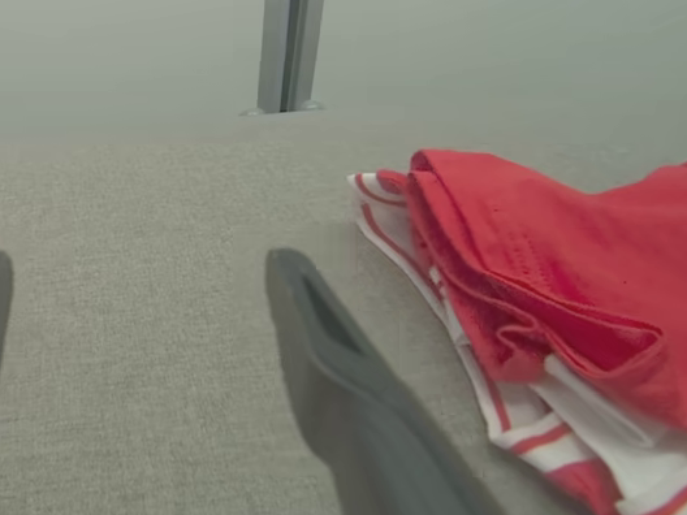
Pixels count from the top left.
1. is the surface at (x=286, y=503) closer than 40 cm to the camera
yes
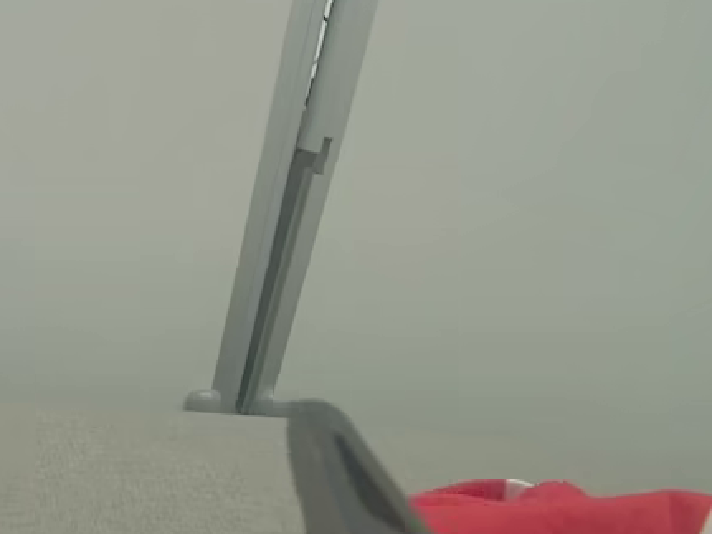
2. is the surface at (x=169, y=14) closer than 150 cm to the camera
yes
